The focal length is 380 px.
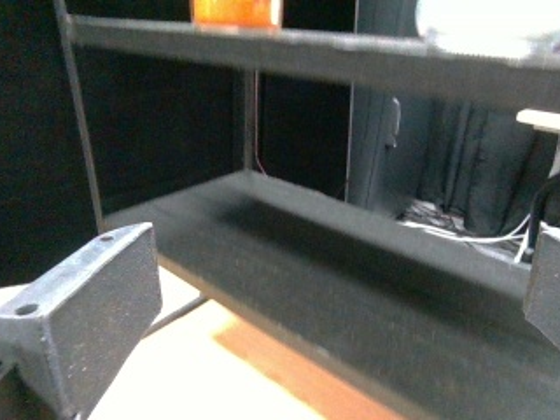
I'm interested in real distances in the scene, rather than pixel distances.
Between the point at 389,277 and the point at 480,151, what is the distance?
1.593 m

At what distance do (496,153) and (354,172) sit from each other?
619mm

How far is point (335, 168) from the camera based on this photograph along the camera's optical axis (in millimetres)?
1649

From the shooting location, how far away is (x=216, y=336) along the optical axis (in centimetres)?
39.7

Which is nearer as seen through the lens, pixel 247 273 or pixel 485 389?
pixel 485 389

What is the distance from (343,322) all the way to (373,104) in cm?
131.4

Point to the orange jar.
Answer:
(235, 9)

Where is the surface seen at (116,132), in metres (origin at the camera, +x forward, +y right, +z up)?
(1.122, -0.465, 0.223)

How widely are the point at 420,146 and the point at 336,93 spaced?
22.47 inches

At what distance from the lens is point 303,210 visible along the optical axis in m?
0.388

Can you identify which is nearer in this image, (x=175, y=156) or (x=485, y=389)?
(x=485, y=389)

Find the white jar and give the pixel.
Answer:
(497,21)

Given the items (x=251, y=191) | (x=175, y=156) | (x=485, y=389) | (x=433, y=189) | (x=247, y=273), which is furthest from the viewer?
(x=433, y=189)

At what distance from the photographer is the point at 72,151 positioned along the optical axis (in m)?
1.060

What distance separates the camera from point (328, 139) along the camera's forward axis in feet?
5.082

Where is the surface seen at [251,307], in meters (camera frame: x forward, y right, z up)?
(0.253, -0.018, -0.064)

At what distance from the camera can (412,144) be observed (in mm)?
1706

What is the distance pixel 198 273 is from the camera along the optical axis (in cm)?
28.5

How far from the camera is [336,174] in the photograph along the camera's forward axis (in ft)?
5.498
